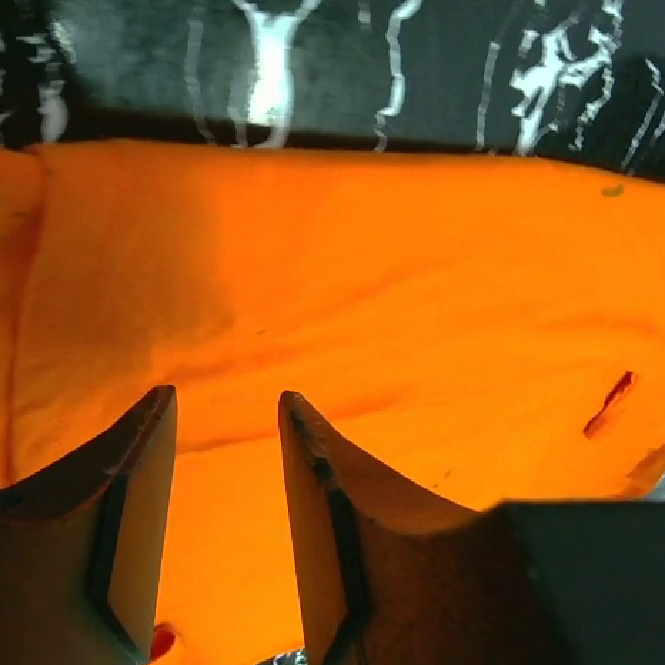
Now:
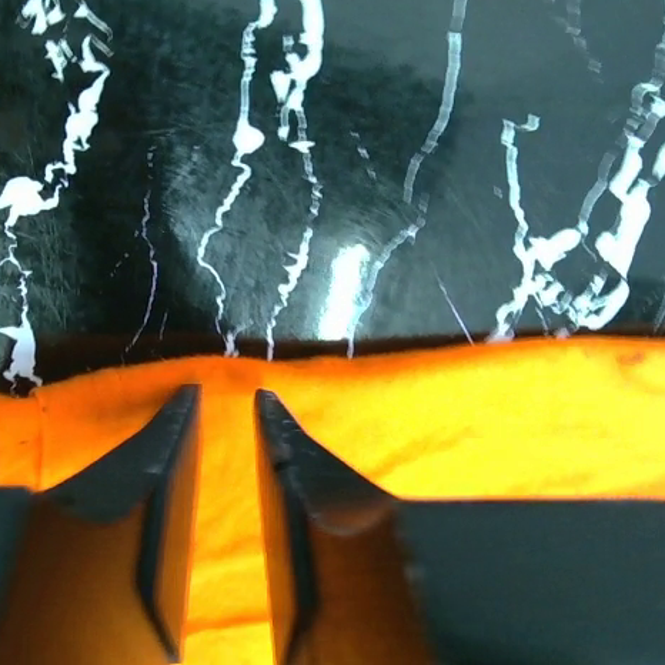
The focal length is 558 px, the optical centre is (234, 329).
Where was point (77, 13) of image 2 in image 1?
out of view
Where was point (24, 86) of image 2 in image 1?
out of view
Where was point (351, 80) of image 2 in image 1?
out of view
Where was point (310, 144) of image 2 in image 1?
out of view
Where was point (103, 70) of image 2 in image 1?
out of view
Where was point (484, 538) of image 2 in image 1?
on the gripper
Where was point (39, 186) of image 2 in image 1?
out of view
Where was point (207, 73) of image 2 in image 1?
out of view
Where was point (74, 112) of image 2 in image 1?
out of view
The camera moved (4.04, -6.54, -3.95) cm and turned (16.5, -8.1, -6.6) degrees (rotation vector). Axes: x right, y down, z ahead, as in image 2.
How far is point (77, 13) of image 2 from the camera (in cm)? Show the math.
Same point in image 1: out of view, so can't triangulate
Estimated depth ≈ 12.0 cm
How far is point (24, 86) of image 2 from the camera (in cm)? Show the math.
Same point in image 1: out of view, so can't triangulate
Estimated depth ≈ 12.2 cm
